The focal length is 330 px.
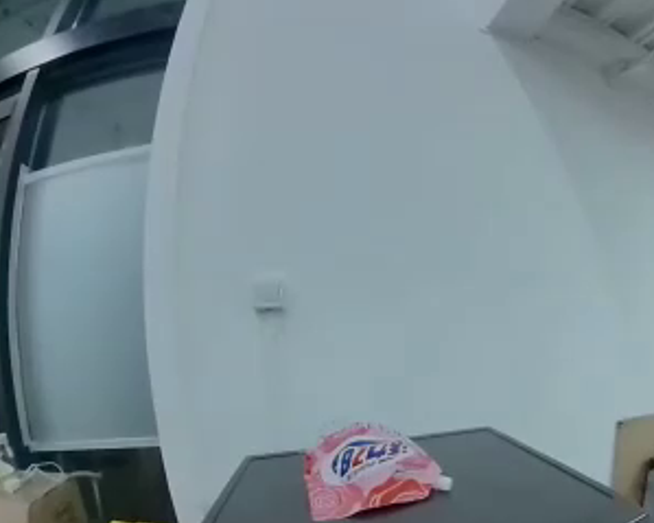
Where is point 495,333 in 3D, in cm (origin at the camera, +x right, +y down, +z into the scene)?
(54.4, 21.2, 96.8)

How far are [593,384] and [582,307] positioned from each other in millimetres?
308

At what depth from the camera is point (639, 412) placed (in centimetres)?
89.9

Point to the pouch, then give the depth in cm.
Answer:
(370, 469), 43.2 cm

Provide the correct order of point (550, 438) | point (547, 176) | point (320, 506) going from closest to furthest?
1. point (320, 506)
2. point (550, 438)
3. point (547, 176)

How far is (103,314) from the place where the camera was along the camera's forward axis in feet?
4.273

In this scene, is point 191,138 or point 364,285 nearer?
point 364,285

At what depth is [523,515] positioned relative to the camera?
0.924ft

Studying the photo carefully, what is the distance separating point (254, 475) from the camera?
1.849 feet

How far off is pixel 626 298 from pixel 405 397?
40.35 inches

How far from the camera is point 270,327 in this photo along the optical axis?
98.3 cm

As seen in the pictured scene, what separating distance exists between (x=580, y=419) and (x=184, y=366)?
1.406 meters

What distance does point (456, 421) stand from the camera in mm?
901

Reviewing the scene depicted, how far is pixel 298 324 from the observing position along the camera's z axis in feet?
3.223

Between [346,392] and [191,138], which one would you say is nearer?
[346,392]

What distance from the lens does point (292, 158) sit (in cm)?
109.9

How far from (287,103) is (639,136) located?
5.117 feet

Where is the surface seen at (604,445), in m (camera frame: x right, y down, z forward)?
(1.103, 0.664, 0.868)
